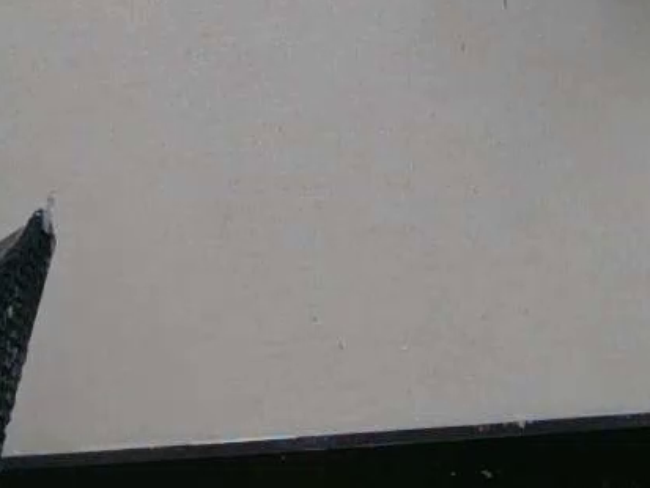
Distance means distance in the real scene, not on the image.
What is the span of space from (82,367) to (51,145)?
131 mm

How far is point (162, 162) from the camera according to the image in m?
0.485

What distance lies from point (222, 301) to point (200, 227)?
0.044m

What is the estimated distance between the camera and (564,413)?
556 mm

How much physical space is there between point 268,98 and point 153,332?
156 millimetres

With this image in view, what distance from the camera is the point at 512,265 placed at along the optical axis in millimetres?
510

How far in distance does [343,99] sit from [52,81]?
179 millimetres

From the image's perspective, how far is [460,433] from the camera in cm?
56.0

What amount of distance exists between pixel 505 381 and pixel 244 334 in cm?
18.2

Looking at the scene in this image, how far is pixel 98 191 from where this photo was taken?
0.494 meters

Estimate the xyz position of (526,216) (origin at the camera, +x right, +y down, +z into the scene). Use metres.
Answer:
(0.128, -0.013, 0.496)

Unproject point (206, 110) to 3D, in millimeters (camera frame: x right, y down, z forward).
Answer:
(-72, -61, 471)

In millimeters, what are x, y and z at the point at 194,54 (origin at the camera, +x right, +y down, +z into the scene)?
(-78, -85, 457)

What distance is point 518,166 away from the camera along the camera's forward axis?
0.482 metres

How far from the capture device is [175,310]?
0.528 metres

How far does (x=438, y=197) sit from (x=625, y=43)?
0.129 m

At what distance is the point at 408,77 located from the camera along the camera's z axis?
1.510ft

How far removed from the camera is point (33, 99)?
0.470m
